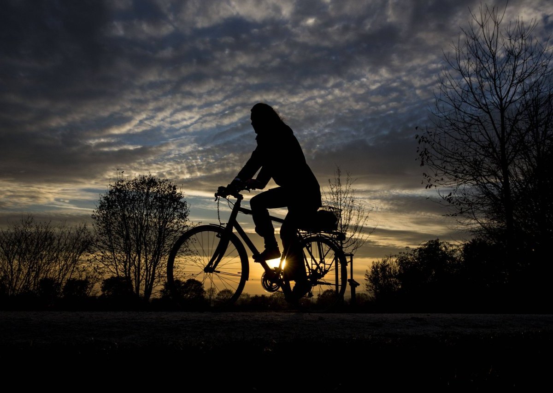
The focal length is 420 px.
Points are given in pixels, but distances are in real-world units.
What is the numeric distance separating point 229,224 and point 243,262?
550mm

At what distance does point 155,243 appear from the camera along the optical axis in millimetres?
25625

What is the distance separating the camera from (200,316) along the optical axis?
499cm

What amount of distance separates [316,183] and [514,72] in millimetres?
12119

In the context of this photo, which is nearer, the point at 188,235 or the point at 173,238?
the point at 188,235

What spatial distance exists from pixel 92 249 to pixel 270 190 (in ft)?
73.4

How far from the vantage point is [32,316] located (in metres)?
4.93

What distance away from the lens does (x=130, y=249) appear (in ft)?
84.1

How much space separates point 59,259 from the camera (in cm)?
2273

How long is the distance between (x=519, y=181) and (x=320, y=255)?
36.2 feet

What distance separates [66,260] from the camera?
23.0m

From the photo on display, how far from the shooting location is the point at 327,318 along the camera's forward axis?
5227 millimetres

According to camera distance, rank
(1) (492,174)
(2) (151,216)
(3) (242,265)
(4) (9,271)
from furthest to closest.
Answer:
(2) (151,216), (4) (9,271), (1) (492,174), (3) (242,265)

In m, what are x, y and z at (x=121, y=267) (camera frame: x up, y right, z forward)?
(-4.33, -9.37, 25.69)

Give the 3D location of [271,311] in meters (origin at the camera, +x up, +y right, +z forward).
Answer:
(-1.69, -0.07, 6.25)

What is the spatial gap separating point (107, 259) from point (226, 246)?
73.1 ft

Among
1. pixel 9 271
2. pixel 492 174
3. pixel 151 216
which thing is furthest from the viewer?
pixel 151 216

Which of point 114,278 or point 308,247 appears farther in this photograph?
point 114,278

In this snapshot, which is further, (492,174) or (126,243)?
(126,243)

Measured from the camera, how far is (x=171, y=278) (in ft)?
18.5

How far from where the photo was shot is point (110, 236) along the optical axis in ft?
83.4

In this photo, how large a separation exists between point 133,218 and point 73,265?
4188 mm

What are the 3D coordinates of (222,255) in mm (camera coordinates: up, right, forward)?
(-779, -721, 5645)
